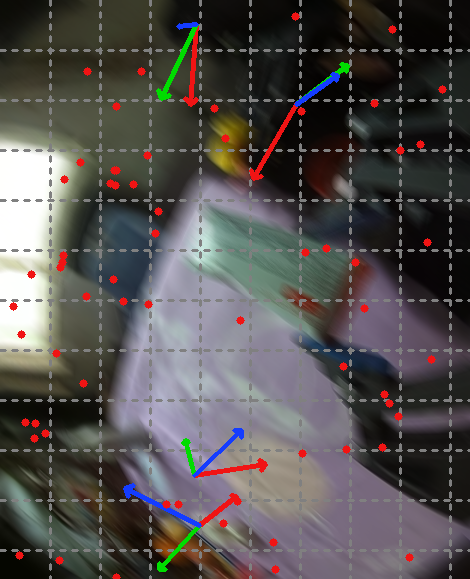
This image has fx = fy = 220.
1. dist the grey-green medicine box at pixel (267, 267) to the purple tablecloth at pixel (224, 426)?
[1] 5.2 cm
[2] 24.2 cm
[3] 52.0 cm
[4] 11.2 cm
[2]
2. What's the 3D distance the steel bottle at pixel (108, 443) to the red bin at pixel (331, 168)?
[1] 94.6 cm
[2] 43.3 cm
[1]
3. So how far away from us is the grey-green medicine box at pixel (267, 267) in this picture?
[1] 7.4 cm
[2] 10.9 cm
[2]
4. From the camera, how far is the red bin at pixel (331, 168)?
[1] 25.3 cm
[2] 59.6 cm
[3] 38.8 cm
[2]
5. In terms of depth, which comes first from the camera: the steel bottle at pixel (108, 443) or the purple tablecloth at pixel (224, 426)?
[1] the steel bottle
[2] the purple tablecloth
[2]
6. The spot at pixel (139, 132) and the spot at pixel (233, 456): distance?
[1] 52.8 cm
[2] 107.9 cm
[2]
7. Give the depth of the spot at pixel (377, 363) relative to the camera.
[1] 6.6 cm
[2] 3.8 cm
[1]
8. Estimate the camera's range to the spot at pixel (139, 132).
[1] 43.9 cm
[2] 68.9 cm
[2]
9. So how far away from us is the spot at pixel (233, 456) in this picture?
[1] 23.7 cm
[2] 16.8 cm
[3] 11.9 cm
[1]
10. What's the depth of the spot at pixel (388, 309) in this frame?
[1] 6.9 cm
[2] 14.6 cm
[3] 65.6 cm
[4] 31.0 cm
[2]
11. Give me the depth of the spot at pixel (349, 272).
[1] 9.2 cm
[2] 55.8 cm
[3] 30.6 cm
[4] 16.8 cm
[1]
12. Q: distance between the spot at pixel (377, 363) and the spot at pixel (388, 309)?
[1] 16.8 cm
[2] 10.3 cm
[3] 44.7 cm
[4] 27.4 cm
[2]
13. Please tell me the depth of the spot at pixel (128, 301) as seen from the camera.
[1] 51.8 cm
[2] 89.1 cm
[2]
